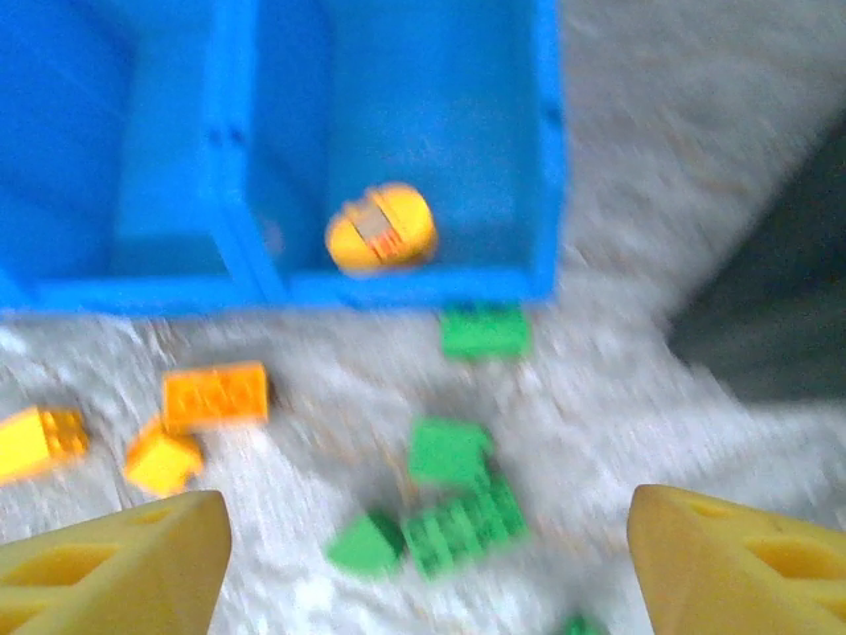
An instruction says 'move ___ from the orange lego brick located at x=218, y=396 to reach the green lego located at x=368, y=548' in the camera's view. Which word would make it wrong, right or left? left
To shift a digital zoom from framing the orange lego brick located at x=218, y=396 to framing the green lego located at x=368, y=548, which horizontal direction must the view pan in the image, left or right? right
